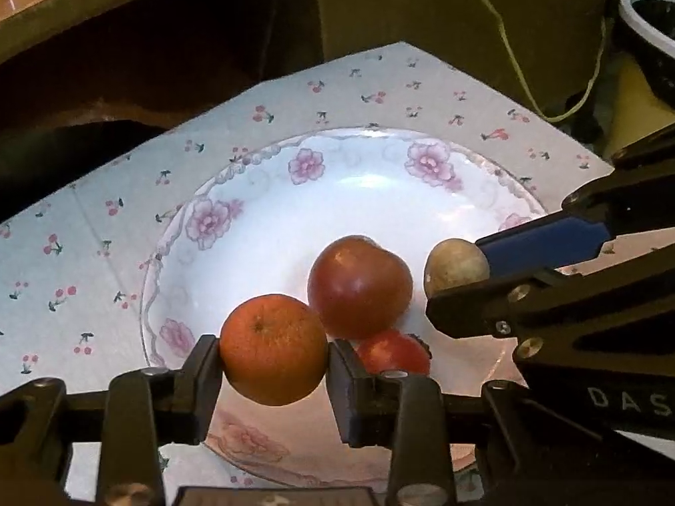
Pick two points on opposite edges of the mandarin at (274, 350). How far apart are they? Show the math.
Physical span ~ 3.4 cm
Edges: (260, 295), (288, 404)
Apparent span = sqrt((288 - 260)**2 + (404 - 295)**2) = 113 px
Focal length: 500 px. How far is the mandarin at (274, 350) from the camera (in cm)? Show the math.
Distance = focal length * physical span / apparent span = 500 * 3.4 / 113 = 15.0 cm
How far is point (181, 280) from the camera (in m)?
0.220
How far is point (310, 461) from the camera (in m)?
0.161
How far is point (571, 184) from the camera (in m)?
0.250
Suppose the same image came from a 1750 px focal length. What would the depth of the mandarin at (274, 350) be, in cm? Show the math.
Distance = focal length * physical span / apparent span = 1750 * 3.4 / 113 = 52.7 cm
